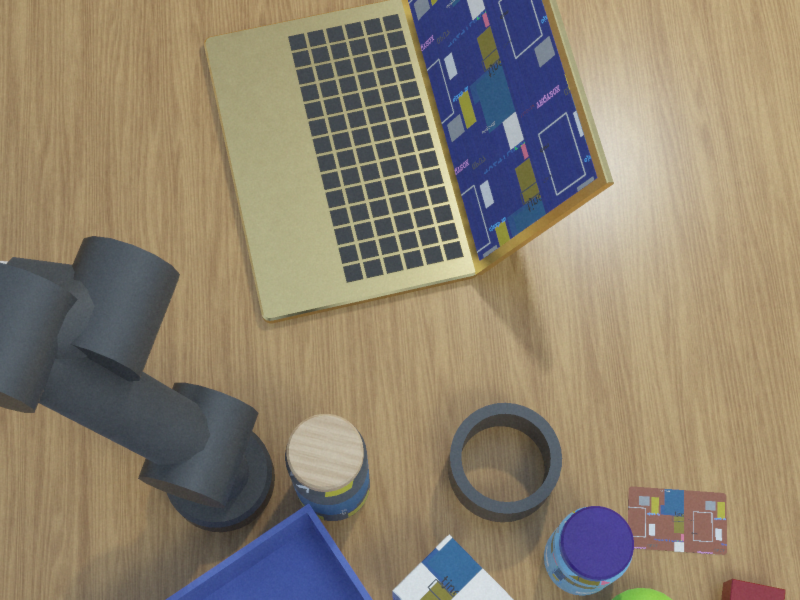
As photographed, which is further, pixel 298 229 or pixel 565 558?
pixel 298 229

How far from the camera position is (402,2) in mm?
1265

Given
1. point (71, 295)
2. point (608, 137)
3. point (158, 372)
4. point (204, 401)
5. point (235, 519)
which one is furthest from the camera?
point (608, 137)

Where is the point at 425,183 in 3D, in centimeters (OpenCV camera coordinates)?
(2.4, -11.0, 120.4)

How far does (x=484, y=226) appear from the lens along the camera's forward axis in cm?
116.4

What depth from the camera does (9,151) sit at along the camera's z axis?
122.6 cm

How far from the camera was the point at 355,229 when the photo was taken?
1188 mm

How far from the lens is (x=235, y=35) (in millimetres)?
1254

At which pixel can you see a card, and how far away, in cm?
[678, 520], 111.5 cm

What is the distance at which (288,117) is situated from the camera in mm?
1225

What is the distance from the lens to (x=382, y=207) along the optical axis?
1.20 m

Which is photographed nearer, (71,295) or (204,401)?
(71,295)

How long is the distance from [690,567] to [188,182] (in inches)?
22.80

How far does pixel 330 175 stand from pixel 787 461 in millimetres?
491

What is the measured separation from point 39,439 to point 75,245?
0.19 meters

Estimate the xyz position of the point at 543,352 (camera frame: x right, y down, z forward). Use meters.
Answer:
(0.131, 0.048, 1.164)

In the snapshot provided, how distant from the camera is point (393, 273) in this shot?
46.26 inches

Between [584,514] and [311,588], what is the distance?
0.25 metres
